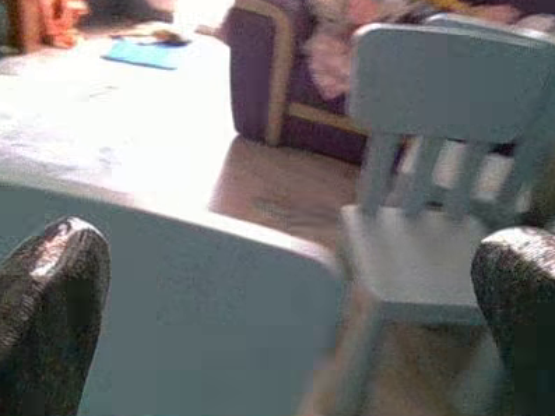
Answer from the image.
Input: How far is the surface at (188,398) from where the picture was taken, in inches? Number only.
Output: 19.0
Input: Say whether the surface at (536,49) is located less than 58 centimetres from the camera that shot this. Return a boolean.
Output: false
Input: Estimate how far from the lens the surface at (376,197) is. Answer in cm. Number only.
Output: 117.2
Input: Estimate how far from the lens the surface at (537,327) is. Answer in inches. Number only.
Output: 3.4
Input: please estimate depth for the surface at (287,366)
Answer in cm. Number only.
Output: 45.8
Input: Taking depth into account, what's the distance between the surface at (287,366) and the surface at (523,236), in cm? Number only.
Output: 38.3
